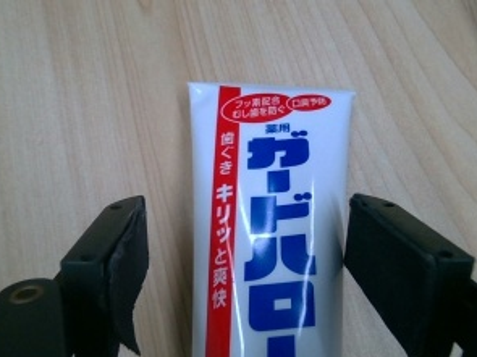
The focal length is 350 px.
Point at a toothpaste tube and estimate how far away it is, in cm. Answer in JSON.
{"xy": [269, 131], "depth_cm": 11.6}
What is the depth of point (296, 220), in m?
0.105
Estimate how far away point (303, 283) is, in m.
0.101
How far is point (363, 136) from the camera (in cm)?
13.7
